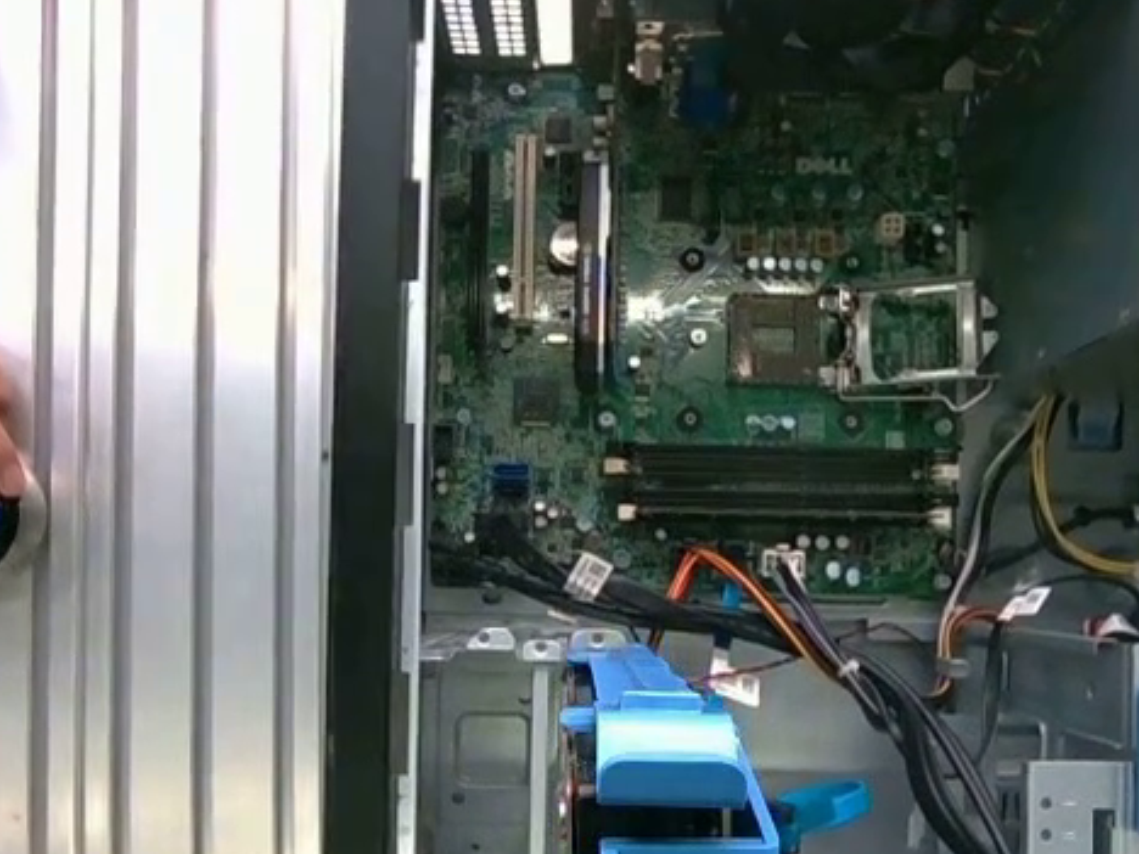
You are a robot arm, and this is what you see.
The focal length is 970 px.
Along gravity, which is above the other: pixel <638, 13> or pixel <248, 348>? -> Pixel <638, 13> is higher.
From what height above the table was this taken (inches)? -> It's 18.2 in up.
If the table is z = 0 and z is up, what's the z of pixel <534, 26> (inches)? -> It's 2.0 in up.
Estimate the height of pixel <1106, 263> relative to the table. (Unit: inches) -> It's 5.0 in up.
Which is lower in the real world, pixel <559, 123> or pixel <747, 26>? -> It's pixel <559, 123>.
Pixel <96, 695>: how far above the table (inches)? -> Its height is 0.0 in.
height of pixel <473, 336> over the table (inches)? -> Its height is 0.7 in.
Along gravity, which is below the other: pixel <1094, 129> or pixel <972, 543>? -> Pixel <972, 543> is lower.
